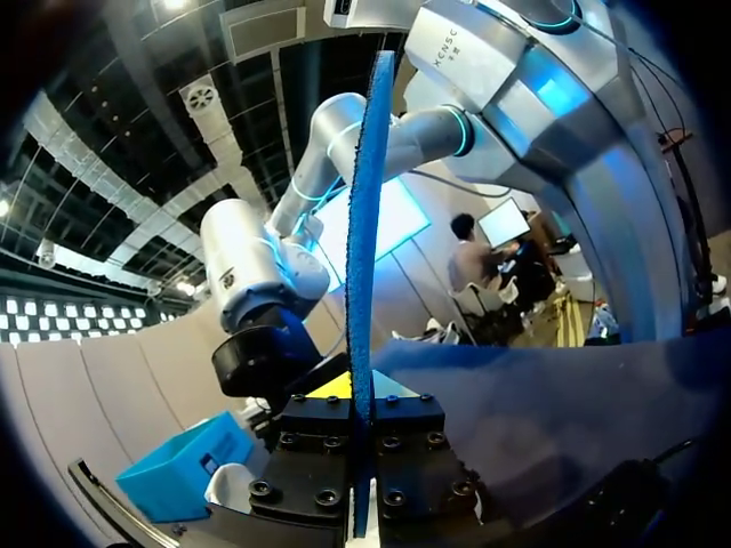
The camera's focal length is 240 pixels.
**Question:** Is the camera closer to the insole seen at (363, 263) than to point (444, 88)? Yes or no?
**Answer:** Yes

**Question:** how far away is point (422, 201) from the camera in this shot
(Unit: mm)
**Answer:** Around 2452 mm

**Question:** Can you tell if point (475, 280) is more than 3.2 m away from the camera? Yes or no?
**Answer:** No

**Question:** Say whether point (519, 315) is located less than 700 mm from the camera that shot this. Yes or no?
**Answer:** No

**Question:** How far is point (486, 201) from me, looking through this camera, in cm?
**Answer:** Around 252.5 cm

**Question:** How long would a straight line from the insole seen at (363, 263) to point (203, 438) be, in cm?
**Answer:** Around 61.1 cm

